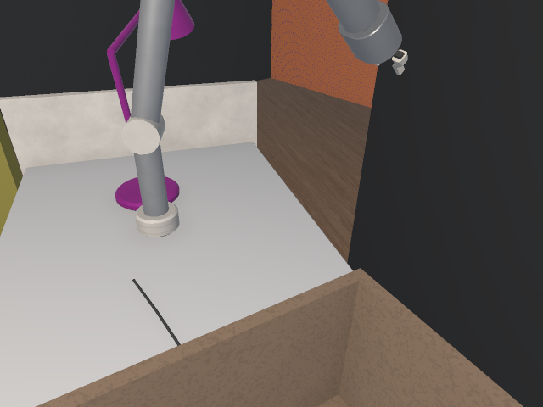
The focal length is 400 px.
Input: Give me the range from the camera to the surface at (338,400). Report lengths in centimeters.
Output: 43.6 cm
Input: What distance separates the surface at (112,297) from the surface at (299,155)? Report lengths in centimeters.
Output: 244.1 cm
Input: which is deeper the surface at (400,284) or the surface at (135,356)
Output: the surface at (400,284)
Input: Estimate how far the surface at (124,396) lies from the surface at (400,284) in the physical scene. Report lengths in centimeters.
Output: 99.6 cm
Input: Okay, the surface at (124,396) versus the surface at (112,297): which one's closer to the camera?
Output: the surface at (124,396)
